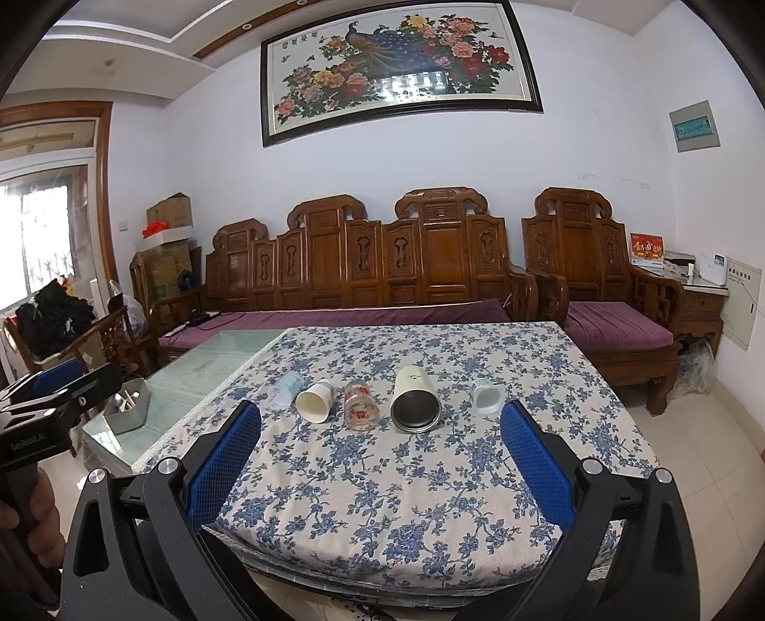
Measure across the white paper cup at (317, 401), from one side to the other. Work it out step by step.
Physical size: about 6.8 cm
Edges: (308, 387), (327, 416)
Size in pixels = sqrt((327 - 308)^2 + (416 - 387)^2) = 35 px
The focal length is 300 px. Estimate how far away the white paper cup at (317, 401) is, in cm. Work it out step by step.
Depth = focal length * physical size / size in pixels = 300 * 6.8 / 35 = 58.3 cm
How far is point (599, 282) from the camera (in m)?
1.332
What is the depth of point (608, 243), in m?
1.289
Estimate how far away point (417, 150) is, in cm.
149.3
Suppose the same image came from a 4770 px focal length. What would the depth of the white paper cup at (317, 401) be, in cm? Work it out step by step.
Depth = focal length * physical size / size in pixels = 4770 * 6.8 / 35 = 926.7 cm
